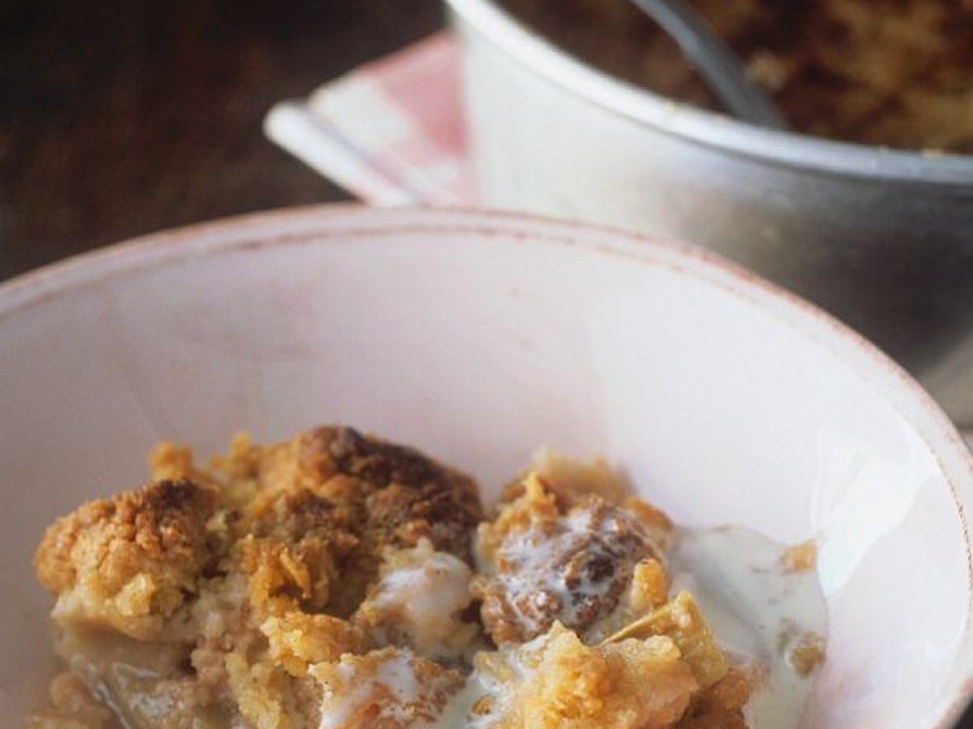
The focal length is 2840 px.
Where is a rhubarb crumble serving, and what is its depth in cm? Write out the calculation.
Pixel: (410, 664)
Endpoints: (62, 664), (807, 671)
Apparent size = √((807 - 62)² + (671 - 664)²) = 745 px
Real size ≈ 12.0 cm
Distance = focal length · real size / apparent size = 2840 · 12.0 / 745 = 45.7 cm
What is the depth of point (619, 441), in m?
0.52
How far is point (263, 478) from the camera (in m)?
0.50
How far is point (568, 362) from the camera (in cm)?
52.3
